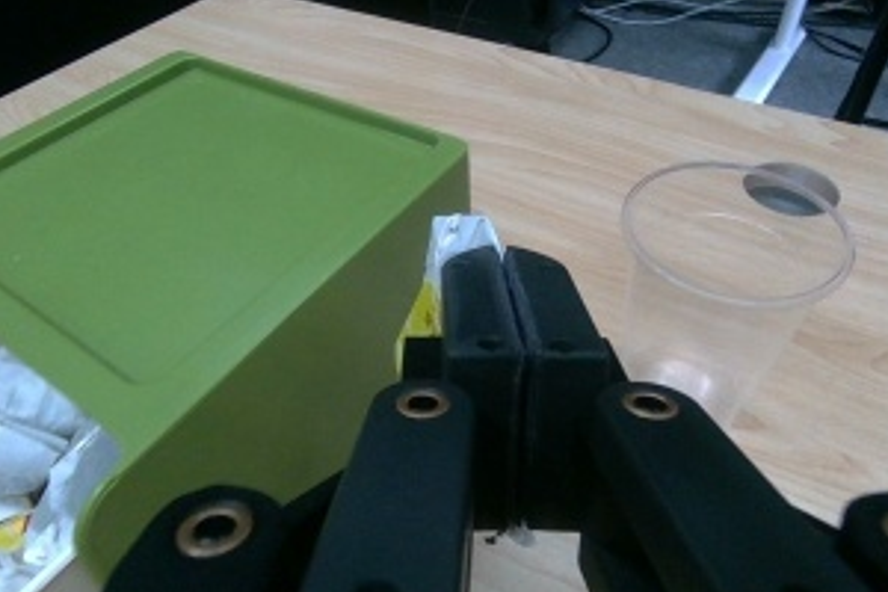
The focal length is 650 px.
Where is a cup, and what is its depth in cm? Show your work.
Location: (738, 235)
Opposite edges: (734, 413), (739, 167)
Apparent size = √((739 - 734)² + (413 - 167)²) = 246 px
True size ≈ 8.8 cm
Depth = focal length · true size / apparent size = 650 · 8.8 / 246 = 23.3 cm
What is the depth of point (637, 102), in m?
0.440
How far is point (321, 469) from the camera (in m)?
0.177
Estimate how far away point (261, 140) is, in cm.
20.5
